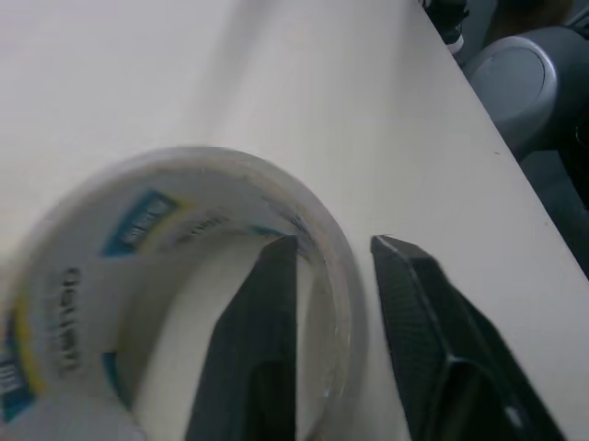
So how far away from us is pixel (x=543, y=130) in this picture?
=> Somewhere near 285 millimetres.
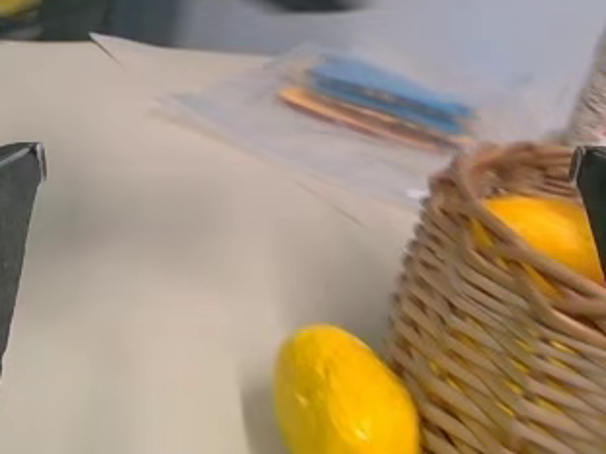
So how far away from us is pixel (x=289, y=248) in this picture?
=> Somewhere near 450 millimetres.
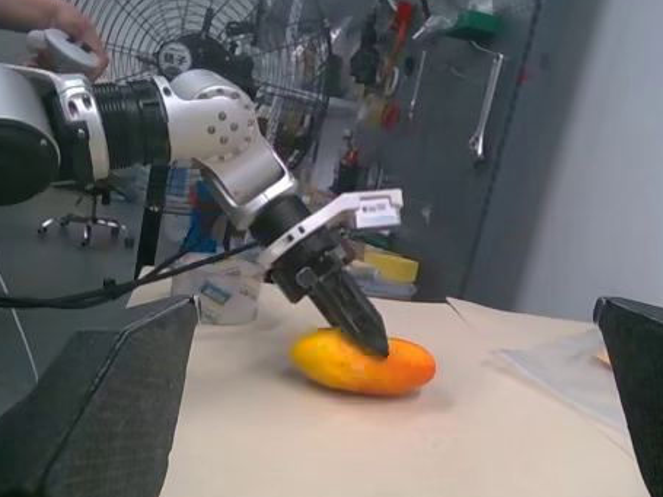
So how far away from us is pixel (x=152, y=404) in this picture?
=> Somewhere near 79 millimetres.
